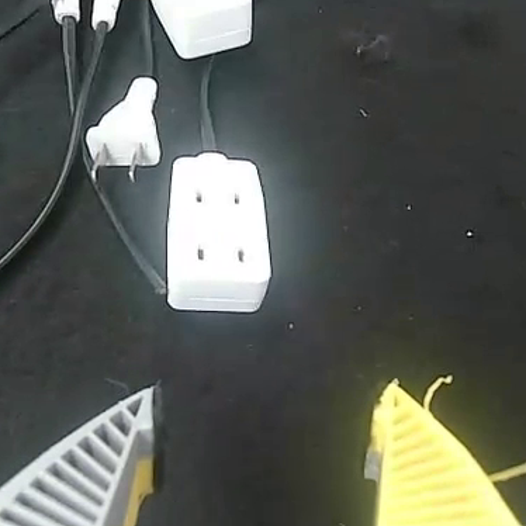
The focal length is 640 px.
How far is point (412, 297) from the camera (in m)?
0.216
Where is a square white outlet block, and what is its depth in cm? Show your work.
Pixel: (200, 16)
Edge pixels: (159, 22), (252, 22)
Size in pixels = 252 - 159 = 93 px
Actual size ≈ 3.6 cm
Distance from the camera = focal length × actual size / size in pixels = 640 × 3.6 / 93 = 24.8 cm
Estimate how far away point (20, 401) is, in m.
0.183
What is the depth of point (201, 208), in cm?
19.9
